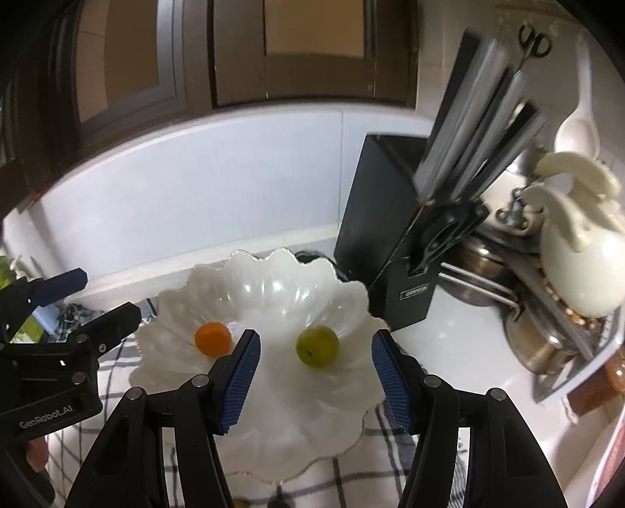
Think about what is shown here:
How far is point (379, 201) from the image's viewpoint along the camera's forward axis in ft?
0.727

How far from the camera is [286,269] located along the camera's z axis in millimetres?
328

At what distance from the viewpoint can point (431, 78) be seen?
292mm

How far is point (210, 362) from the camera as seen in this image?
26.4 cm

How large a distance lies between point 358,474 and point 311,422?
78 mm

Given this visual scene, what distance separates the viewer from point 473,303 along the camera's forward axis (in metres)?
0.334

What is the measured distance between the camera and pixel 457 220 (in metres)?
0.167

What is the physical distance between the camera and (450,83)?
0.096 m

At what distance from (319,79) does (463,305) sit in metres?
0.432

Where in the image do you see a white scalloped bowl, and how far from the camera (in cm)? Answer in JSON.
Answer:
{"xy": [273, 256], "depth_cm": 33.1}

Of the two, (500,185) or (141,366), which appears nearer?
(141,366)

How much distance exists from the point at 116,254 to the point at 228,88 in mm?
318

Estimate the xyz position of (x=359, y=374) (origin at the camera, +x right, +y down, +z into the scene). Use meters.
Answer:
(0.045, 0.110, 0.233)

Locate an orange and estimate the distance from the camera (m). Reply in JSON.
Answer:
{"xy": [213, 338], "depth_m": 0.258}

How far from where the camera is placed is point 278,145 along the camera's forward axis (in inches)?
11.53

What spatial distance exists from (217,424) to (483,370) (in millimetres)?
335

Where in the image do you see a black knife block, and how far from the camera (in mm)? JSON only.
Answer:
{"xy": [374, 250], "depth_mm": 254}

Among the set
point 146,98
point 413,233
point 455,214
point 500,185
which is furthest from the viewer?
point 146,98

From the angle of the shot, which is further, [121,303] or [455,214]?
[121,303]

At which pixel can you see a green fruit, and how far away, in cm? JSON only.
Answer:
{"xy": [317, 346], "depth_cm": 24.6}

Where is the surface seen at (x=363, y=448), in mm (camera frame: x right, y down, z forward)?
(49, 187, 198)
